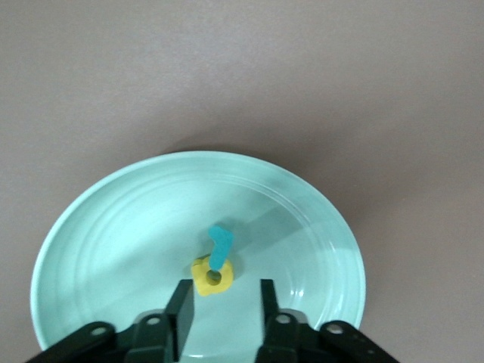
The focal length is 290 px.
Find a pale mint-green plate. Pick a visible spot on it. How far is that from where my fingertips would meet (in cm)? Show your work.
Where the fingertips would meet: at (225, 295), depth ≈ 16.4 cm
Pale mint-green plate: at (116, 253), depth ≈ 17.6 cm
Ahead = object depth - fingertip depth = 17.6 - 16.4 = 1.2 cm
Right of the fingertips ≈ -6.7 cm
Down from the fingertips ≈ -2.1 cm
Total distance = sqrt(ahead^2 + right^2 + down^2) = sqrt(1.2^2 + (-6.7)^2 + (-2.1)^2) = 7.1 cm
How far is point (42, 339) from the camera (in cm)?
16.5
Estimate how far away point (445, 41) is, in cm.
17.5
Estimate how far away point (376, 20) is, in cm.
16.8
